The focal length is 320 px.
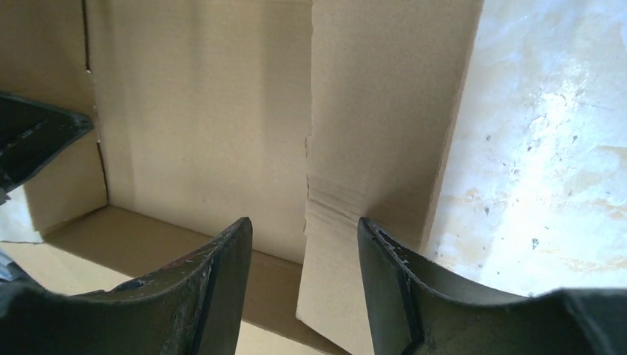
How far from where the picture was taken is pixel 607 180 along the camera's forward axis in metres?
0.148

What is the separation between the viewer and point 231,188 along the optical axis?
245mm

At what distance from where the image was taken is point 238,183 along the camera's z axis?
241mm

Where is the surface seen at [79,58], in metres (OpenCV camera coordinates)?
(-0.183, -0.095, 0.247)

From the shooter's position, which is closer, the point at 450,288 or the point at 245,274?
the point at 450,288

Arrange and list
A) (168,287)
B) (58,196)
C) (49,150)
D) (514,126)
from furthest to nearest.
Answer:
(58,196) → (49,150) → (514,126) → (168,287)

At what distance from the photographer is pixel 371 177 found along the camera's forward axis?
141mm

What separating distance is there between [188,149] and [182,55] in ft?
0.222

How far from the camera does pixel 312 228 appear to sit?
16.5 centimetres

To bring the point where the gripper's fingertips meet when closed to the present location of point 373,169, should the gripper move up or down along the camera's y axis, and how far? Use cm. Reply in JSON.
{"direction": "up", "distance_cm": 2.5}

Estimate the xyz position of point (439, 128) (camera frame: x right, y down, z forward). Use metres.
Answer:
(0.048, -0.019, 0.121)

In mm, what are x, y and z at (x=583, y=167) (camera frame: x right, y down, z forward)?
(128, -6, 150)

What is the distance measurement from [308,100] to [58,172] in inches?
8.22

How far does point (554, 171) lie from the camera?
156mm

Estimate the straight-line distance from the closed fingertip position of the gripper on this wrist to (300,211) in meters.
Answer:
0.078

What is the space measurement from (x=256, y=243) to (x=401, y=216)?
0.146m

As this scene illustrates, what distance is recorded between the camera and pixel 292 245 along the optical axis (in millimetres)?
240

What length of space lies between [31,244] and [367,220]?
283 mm

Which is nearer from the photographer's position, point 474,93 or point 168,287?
point 168,287

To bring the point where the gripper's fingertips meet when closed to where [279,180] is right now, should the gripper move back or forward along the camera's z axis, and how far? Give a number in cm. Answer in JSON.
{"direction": "forward", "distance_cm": 7.6}

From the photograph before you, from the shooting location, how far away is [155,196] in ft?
0.893

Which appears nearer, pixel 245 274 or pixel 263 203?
pixel 245 274

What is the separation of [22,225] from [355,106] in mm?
276

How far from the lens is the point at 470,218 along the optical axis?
181 millimetres

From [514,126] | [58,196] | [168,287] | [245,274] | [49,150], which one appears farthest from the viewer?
[58,196]

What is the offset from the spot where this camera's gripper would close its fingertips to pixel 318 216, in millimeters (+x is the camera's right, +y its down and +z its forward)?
(6, -2, 12)

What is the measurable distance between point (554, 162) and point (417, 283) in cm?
12.7
